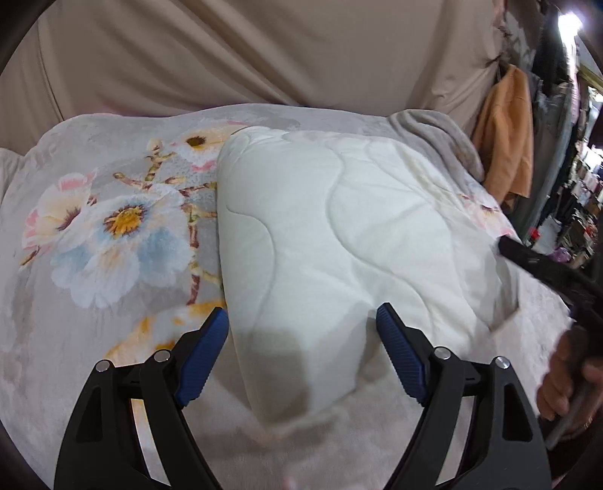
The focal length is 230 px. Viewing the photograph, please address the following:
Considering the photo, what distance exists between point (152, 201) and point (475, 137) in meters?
0.91

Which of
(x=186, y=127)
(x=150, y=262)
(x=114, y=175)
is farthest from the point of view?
(x=186, y=127)

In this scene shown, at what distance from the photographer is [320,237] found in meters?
0.14

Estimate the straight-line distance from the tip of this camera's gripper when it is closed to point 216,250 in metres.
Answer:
0.15

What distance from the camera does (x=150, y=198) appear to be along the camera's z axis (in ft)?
0.91

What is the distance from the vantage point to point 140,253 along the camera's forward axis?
0.22 metres

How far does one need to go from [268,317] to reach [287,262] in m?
0.03

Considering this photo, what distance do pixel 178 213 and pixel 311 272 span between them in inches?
8.83

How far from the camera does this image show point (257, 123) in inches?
15.91

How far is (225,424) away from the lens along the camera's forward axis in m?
0.14

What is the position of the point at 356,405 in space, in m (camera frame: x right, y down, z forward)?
(0.048, 0.134, 0.159)

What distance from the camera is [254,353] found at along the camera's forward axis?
0.376 feet

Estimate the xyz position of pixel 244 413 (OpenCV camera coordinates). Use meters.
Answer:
(-0.044, 0.132, 0.146)

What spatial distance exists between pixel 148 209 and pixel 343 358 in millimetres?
297

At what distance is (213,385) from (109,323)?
120 millimetres

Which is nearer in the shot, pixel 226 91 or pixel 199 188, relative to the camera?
pixel 199 188

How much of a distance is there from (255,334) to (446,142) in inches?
25.73

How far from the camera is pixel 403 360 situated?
80 millimetres

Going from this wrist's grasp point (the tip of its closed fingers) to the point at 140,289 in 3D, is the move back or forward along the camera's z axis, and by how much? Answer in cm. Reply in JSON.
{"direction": "forward", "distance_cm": 6.4}

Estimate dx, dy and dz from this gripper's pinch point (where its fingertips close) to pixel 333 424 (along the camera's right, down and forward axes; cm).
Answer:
(2.7, 10.9, 1.6)

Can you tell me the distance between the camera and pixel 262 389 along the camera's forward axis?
10.8 centimetres

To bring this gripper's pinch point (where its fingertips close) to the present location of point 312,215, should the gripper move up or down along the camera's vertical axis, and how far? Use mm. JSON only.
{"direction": "up", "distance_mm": 56}

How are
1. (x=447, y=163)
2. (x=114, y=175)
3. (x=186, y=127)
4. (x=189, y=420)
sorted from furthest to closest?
(x=447, y=163) → (x=186, y=127) → (x=114, y=175) → (x=189, y=420)

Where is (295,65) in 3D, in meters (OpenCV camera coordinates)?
(-0.010, -0.375, 0.375)

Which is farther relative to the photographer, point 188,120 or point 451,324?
point 188,120

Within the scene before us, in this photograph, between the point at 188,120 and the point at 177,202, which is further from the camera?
the point at 188,120

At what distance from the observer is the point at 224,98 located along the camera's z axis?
41.1 centimetres
